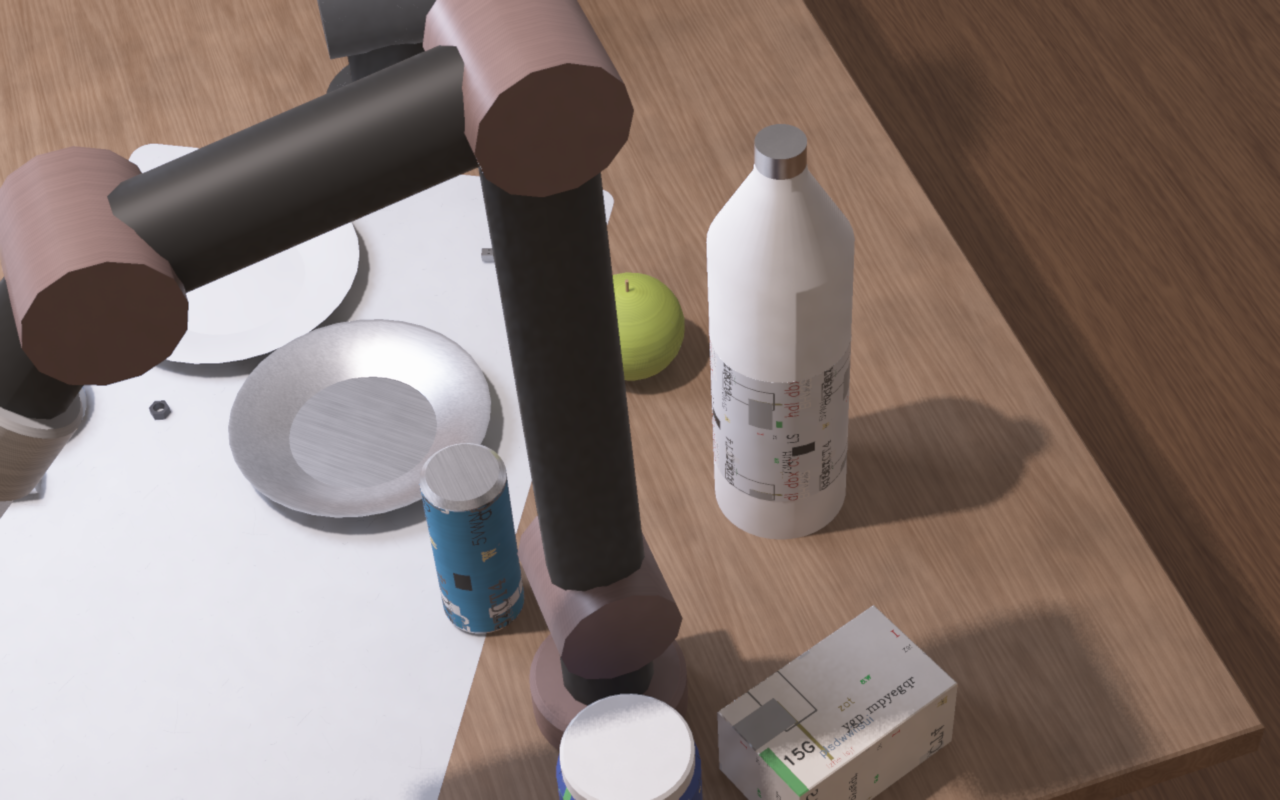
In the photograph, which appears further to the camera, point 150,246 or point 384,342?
point 384,342

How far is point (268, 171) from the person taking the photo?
958 millimetres

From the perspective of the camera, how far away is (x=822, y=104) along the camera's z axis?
1735 mm

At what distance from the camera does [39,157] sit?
981 millimetres

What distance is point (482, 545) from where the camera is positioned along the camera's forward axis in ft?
4.39

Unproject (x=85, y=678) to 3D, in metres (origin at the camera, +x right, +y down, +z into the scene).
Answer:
(-0.354, 0.178, 1.400)

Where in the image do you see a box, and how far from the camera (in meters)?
(839, 718), 1.278 meters

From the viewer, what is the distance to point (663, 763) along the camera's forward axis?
118.8cm

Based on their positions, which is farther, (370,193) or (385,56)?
(385,56)

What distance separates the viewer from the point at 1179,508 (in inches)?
95.48

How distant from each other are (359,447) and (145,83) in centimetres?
45.5

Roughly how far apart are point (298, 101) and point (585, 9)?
253 millimetres

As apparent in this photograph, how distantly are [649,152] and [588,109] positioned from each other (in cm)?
75.1

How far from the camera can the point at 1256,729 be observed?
1336 mm

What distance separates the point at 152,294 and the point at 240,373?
0.62 metres

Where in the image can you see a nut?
[158,406]

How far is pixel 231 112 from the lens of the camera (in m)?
1.76

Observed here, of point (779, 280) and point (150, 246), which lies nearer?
point (150, 246)

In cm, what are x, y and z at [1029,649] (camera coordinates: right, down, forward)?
(24.6, 15.7, 138.0)
